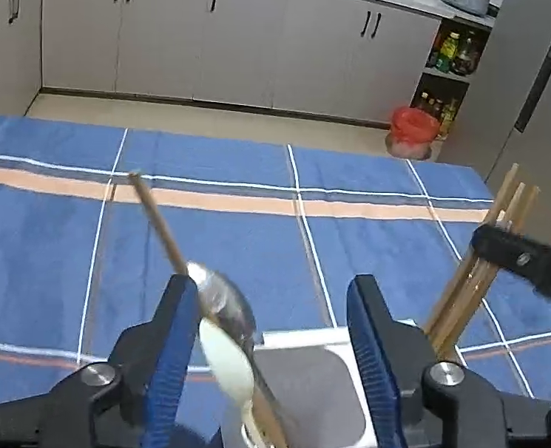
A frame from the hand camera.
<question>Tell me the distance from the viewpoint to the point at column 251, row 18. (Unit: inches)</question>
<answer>75.8 in</answer>
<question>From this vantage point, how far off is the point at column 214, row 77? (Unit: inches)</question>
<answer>83.0 in</answer>
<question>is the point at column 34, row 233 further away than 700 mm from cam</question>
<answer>no</answer>
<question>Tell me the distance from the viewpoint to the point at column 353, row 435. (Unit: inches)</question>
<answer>9.7 in</answer>
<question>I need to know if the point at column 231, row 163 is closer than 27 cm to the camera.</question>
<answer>no</answer>
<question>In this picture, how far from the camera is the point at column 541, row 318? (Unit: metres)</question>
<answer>0.457 m</answer>
